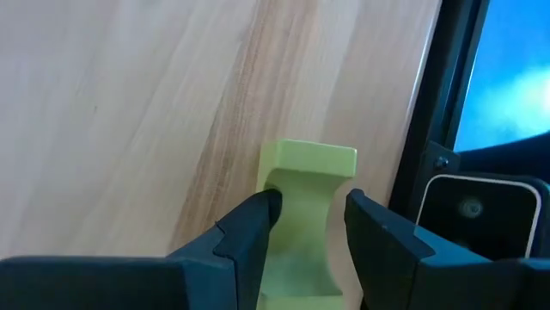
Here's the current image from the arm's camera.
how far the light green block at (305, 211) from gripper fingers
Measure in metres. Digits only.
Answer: 0.007
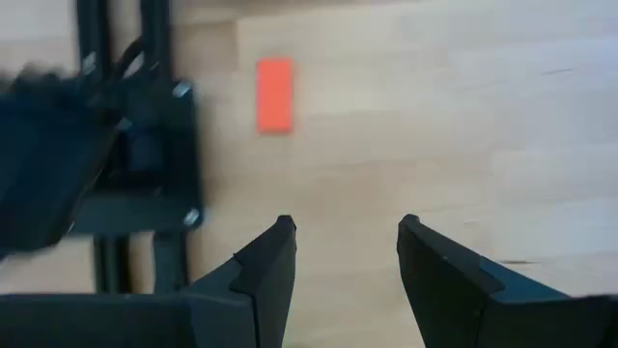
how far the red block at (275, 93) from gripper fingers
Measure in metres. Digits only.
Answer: 0.186
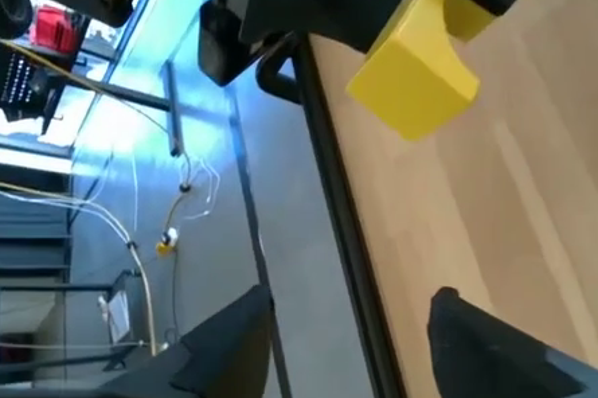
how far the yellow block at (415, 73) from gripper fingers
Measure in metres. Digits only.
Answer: 0.071
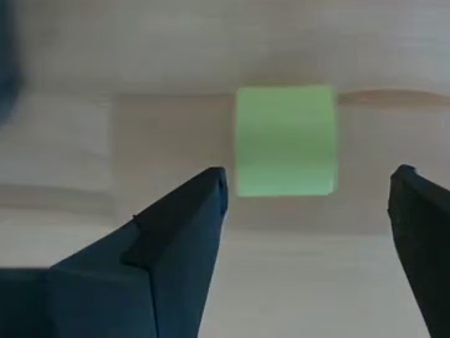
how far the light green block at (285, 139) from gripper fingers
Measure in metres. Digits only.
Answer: 0.018
